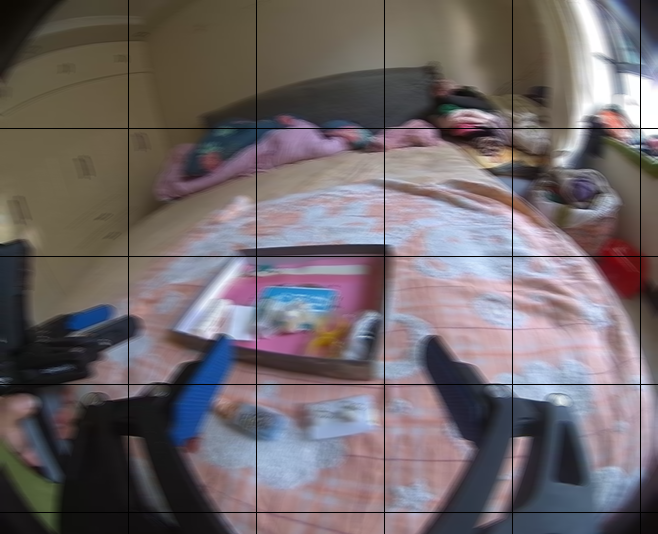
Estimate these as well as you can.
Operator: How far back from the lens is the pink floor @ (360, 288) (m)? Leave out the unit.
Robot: 0.38
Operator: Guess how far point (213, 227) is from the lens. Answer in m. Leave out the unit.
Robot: 0.72
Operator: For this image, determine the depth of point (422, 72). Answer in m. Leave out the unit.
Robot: 1.45
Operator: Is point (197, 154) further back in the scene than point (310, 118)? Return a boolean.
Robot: False
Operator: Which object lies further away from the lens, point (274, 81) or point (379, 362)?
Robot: point (274, 81)
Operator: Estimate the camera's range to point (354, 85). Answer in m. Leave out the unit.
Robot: 1.60
